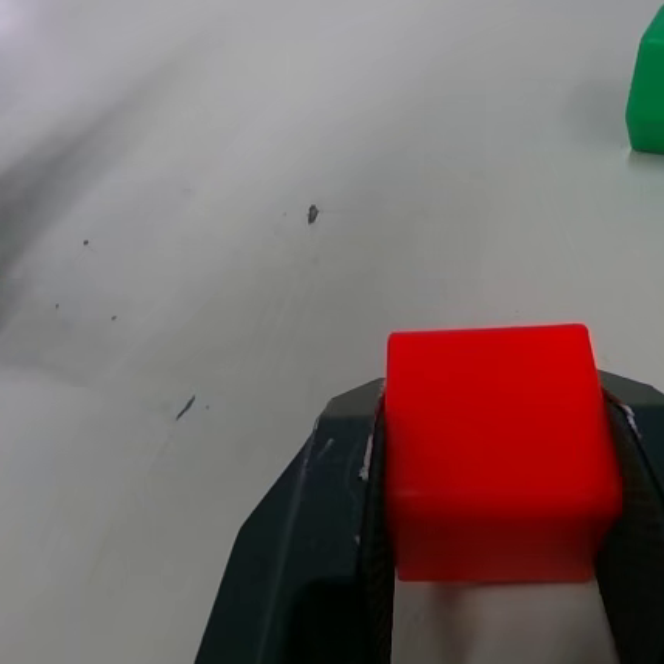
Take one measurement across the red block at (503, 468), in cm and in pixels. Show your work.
Physical span ~ 3.7 cm
Edges: (503, 328), (503, 581)
Span in pixels = 581 - 328 = 253 px
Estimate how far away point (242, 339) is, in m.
0.14
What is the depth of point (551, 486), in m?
0.07
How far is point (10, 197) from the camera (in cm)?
21.0
